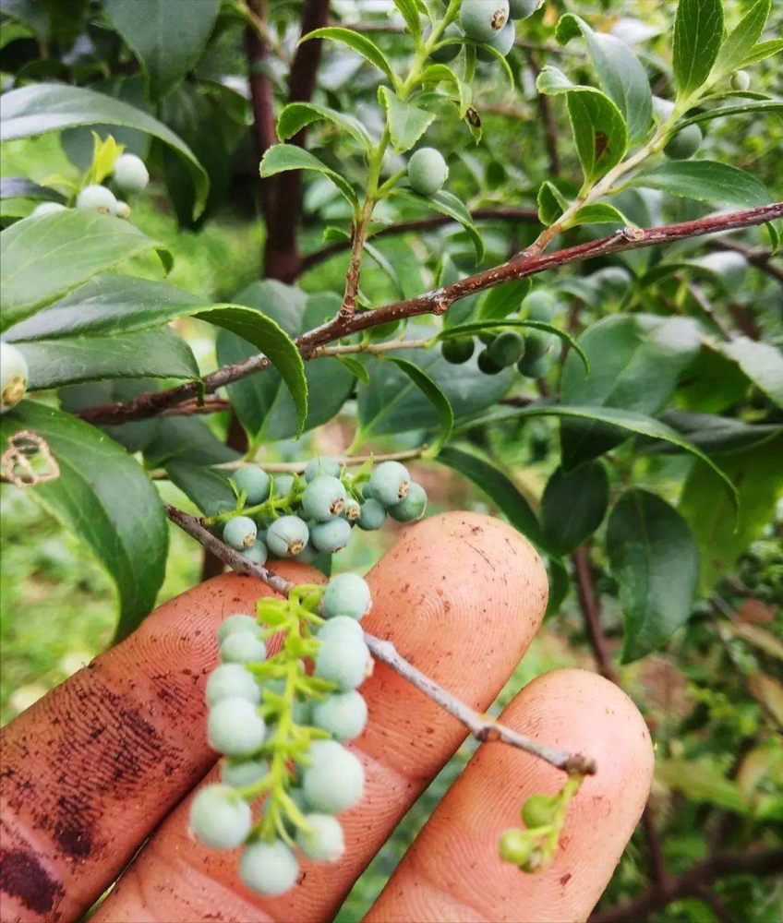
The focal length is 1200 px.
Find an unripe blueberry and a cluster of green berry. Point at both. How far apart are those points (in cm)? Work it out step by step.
Unripe blueberry: at (332, 777), depth ≈ 14.0 cm
Cluster of green berry: at (287, 731), depth ≈ 14.2 cm
Offset across the image ≈ 0.7 cm
Depth offset = 14.2 - 14.0 = 0.2 cm
Distance = √(offset across the image² + depth offset²) = √(0.7² + 0.2²) = 0.7 cm
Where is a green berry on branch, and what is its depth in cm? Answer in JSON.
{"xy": [220, 818], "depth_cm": 13.9}
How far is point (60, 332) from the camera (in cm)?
17.5
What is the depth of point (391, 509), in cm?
20.4
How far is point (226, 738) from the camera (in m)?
0.139
